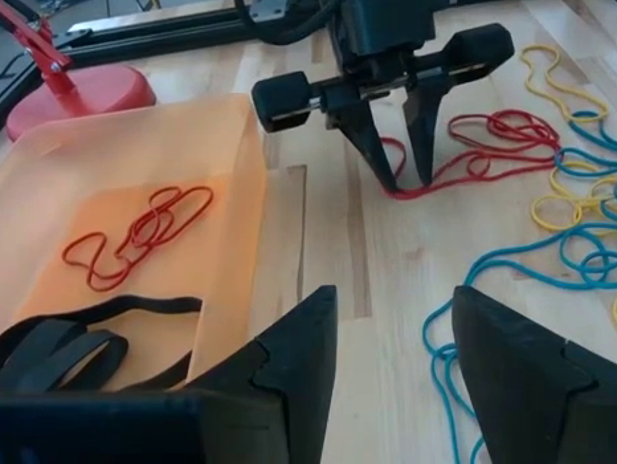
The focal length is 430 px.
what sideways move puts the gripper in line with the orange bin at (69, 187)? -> Left by 25.8 centimetres
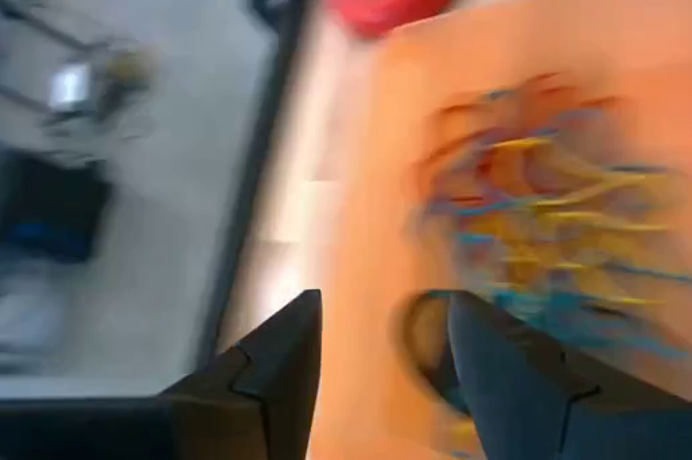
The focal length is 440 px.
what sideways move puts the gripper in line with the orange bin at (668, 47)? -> Right by 16.5 centimetres
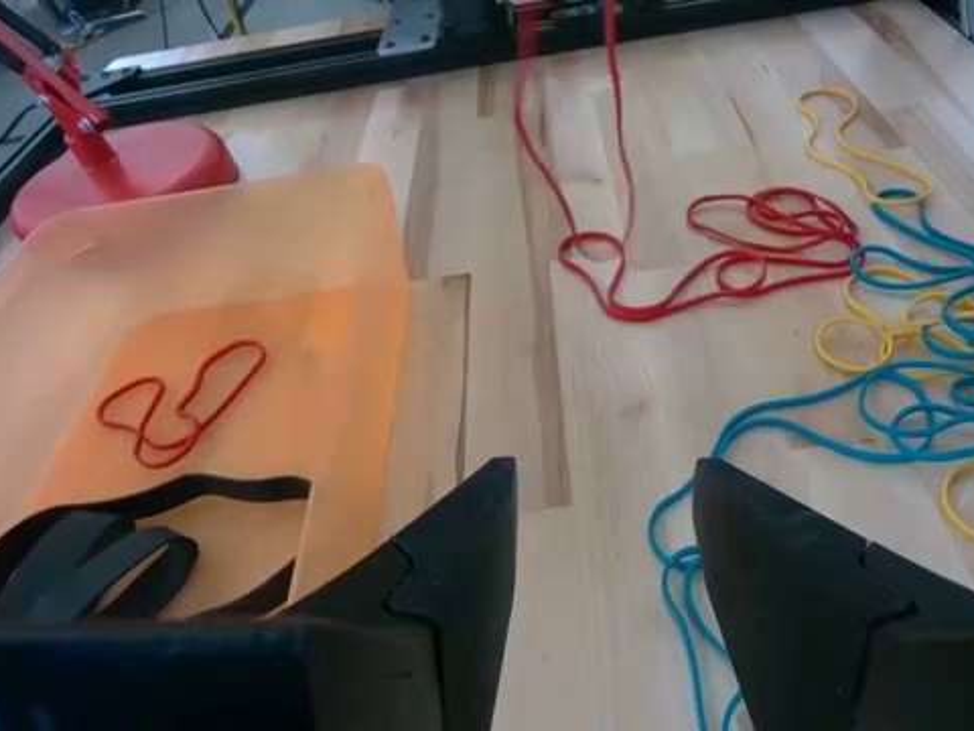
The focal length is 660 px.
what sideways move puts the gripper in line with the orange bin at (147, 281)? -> Left by 23.4 centimetres
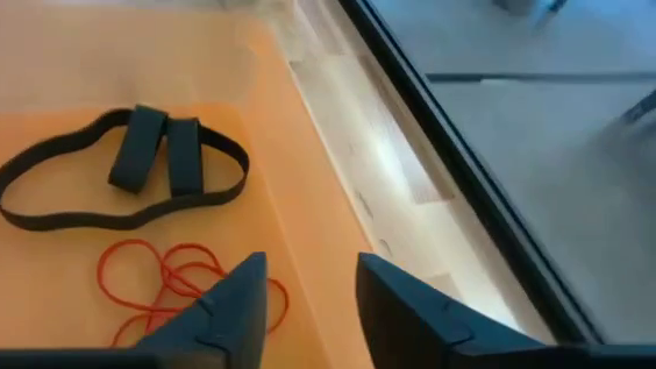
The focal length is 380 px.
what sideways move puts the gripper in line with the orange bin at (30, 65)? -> Left by 16.0 centimetres
